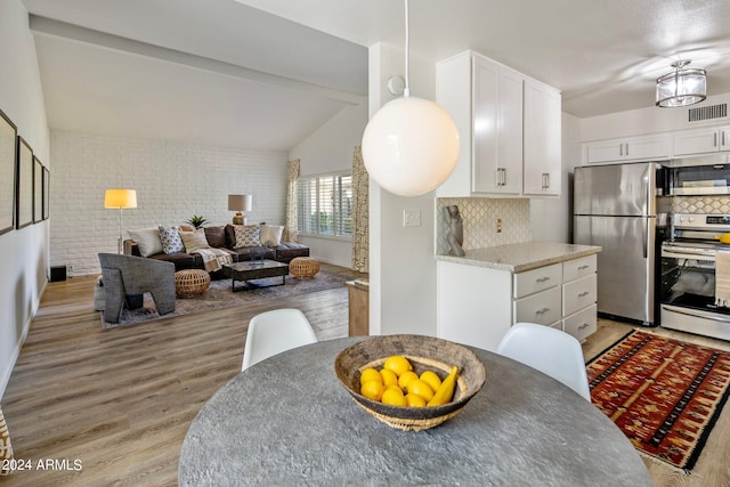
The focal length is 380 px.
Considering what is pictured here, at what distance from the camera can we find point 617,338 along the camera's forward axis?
356 centimetres

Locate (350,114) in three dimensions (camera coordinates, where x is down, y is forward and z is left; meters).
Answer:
(-2.47, 7.27, 0.27)

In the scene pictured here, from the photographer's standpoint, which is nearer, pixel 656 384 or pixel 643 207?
pixel 656 384

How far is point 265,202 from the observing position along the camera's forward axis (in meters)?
8.87

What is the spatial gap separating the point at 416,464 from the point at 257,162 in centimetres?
862

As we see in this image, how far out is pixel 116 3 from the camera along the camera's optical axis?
11.7ft

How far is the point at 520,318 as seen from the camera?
8.36 ft

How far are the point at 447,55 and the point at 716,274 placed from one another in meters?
3.09

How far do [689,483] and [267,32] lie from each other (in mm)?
4717

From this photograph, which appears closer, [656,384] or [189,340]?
[656,384]

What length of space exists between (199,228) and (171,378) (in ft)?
15.1

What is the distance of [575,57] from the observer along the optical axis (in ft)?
9.03

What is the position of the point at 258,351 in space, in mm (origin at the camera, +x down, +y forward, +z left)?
(478, 1675, 471)

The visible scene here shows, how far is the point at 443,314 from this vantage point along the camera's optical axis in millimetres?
2910

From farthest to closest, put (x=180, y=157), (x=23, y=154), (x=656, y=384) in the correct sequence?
(x=180, y=157) > (x=23, y=154) > (x=656, y=384)

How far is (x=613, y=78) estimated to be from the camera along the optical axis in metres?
3.20

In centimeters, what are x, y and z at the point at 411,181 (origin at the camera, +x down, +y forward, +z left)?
(-19, 117, -14)

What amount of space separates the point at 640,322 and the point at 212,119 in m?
7.06

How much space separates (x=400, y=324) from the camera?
2646 millimetres

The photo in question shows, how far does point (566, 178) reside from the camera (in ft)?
14.9

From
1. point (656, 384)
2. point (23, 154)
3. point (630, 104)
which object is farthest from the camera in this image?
point (630, 104)

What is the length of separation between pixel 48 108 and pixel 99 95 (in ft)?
2.88

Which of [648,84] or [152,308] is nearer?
[648,84]
